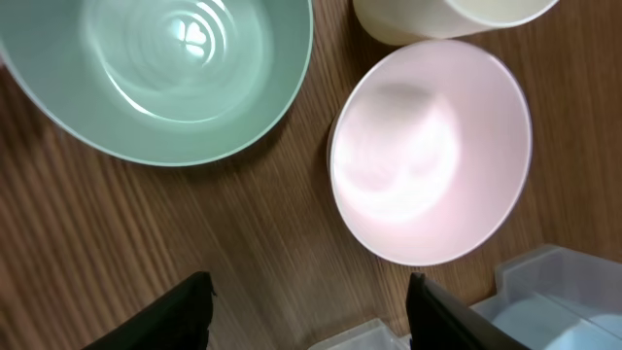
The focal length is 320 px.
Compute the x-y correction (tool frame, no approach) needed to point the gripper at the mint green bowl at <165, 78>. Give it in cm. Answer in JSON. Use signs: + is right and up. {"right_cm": -7.8, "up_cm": 4.5}
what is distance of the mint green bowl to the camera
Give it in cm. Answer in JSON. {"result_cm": 17.0}
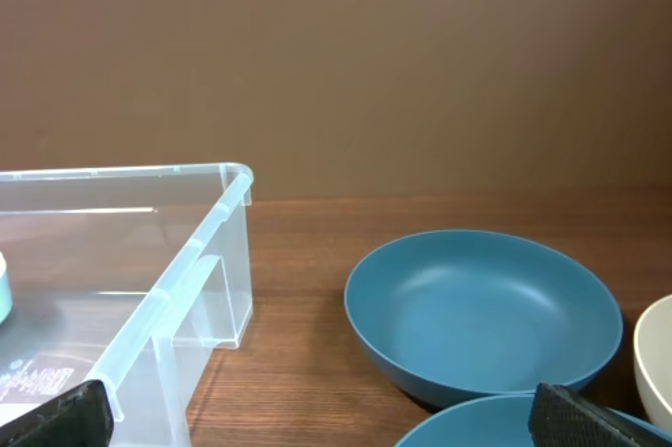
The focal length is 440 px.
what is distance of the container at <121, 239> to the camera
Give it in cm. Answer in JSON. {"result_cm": 41.5}
